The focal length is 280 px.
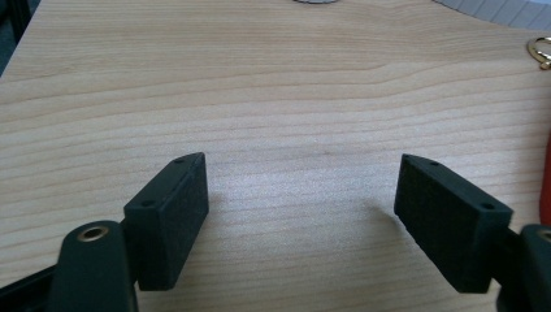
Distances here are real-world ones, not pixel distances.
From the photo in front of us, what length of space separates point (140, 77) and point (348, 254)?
122 millimetres

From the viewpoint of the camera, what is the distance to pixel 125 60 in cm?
14.0

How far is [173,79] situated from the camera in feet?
0.444

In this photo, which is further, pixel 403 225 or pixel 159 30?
pixel 159 30

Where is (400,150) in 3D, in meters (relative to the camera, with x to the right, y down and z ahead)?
(0.054, -0.003, 0.122)

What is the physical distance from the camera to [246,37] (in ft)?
0.500

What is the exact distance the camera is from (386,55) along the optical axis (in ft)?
0.493

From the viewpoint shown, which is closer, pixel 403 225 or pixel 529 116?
pixel 403 225

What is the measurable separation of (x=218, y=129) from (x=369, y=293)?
85 millimetres

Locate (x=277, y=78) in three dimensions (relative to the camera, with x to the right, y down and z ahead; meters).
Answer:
(0.001, -0.038, 0.139)

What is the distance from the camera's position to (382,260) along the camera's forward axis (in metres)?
0.099

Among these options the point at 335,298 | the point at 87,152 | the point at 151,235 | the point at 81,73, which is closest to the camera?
the point at 151,235

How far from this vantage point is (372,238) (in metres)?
0.103

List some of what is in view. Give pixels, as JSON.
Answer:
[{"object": "gold clasp", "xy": [539, 52]}]

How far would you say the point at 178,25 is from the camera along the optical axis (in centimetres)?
15.5

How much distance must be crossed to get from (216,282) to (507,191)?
0.119 m

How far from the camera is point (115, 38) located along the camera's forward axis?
0.148 m

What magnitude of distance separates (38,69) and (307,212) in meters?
0.144
